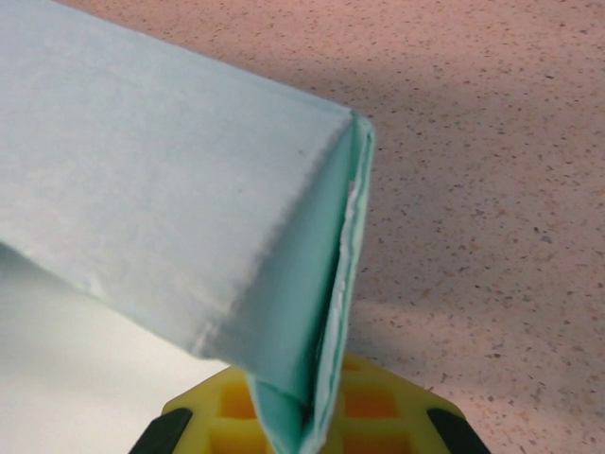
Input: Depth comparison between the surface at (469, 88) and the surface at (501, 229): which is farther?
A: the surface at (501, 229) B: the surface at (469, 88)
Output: B
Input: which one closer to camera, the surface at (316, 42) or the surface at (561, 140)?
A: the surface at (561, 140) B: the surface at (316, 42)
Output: A
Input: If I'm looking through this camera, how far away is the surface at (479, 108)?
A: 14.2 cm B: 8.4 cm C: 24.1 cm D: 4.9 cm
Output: C
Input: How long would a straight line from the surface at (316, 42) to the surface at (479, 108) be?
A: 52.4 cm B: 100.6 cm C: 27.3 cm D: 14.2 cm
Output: D
